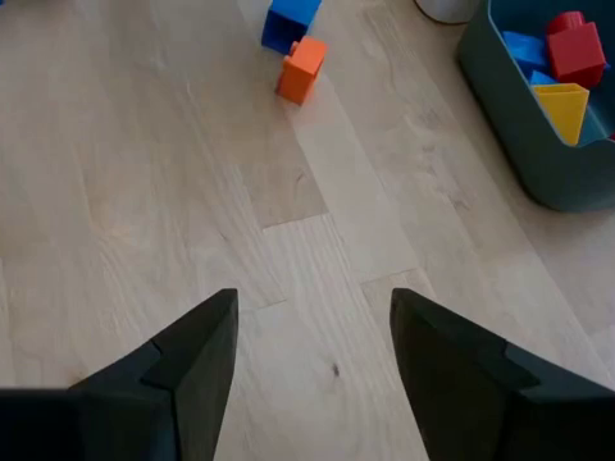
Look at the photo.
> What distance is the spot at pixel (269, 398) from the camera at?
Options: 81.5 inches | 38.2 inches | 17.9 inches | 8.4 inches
8.4 inches
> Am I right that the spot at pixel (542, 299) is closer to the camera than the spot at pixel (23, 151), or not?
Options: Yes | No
No
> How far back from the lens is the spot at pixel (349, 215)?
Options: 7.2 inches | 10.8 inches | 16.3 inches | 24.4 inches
10.8 inches
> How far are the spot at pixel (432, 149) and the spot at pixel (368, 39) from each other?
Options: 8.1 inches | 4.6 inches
4.6 inches
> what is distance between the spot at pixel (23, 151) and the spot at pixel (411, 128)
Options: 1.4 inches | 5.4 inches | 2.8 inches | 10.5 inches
10.5 inches
